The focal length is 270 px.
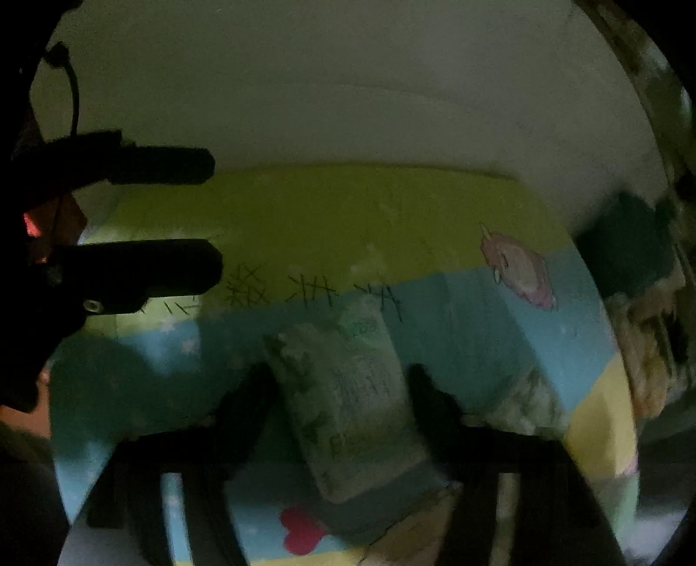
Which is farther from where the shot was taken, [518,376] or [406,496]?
[518,376]

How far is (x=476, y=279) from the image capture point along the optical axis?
0.540 feet

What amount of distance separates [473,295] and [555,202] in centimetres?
41.2

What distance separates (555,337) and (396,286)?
0.136 metres

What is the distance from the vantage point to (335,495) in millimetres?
77

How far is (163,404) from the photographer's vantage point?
0.334ft

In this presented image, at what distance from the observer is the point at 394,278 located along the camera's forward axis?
15.4cm

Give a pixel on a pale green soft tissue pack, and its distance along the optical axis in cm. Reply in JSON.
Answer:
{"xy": [361, 392], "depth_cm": 9.2}

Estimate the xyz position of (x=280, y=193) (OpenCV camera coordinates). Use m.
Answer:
(-0.043, -0.072, 0.174)

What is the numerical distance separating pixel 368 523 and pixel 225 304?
0.130m

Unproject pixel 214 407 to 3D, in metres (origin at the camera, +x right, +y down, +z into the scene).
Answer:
(-0.059, 0.051, 0.107)

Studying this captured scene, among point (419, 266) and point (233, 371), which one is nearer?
point (233, 371)

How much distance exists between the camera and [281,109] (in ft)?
0.505

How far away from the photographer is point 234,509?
3.35 inches

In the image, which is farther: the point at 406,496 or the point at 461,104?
the point at 461,104

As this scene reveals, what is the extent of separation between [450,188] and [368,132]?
0.086 metres

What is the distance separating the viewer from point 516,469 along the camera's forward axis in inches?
2.25

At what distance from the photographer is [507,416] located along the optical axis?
102mm
